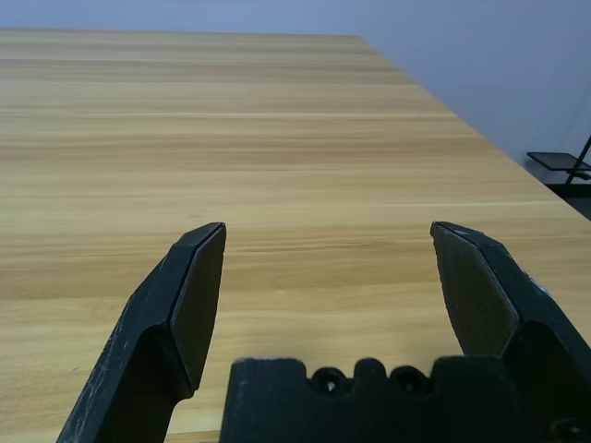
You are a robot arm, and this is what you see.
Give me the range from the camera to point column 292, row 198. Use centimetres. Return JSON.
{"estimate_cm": 29.1}
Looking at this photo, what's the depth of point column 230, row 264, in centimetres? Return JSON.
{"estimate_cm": 22.5}
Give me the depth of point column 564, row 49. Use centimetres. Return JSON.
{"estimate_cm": 94.1}
